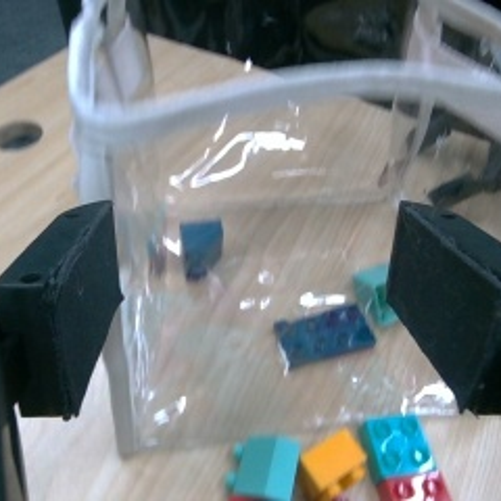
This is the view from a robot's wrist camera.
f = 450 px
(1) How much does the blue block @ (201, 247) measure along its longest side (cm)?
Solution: 4.2 cm
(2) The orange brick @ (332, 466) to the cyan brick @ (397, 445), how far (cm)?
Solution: 4.5 cm
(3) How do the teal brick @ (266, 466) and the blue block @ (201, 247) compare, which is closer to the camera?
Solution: the teal brick
